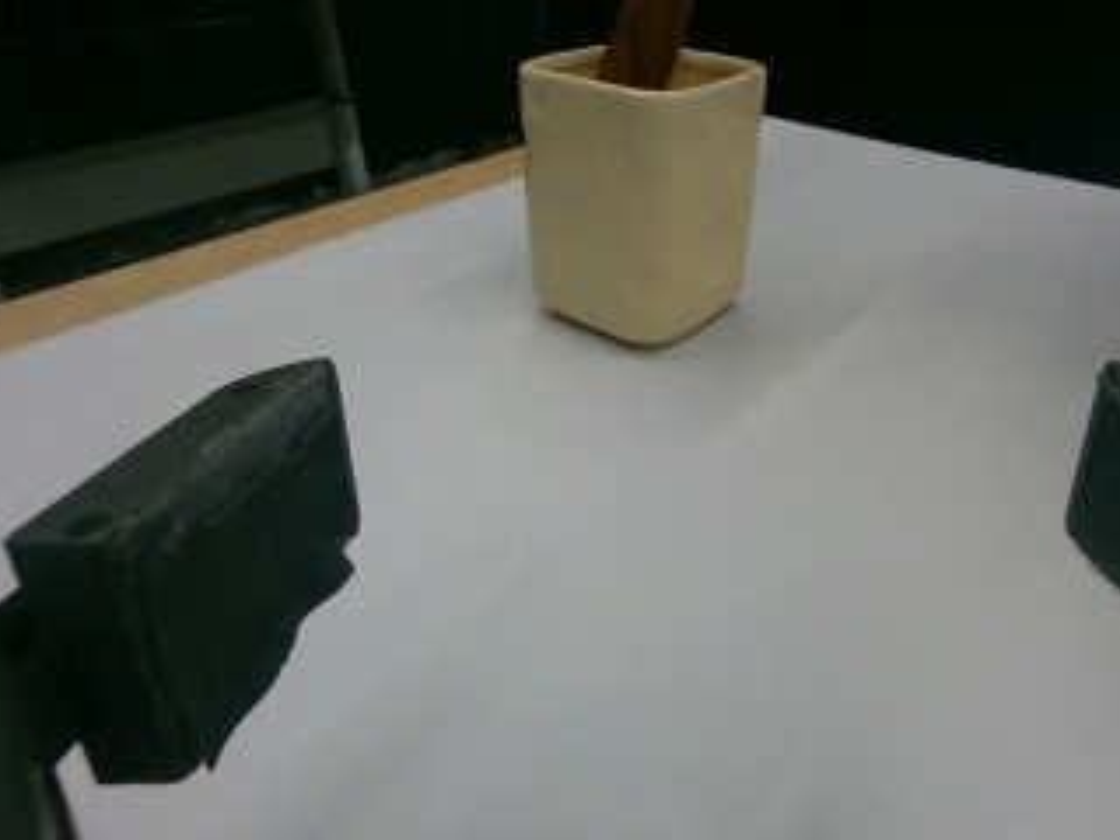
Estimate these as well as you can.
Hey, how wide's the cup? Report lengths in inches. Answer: 3.8
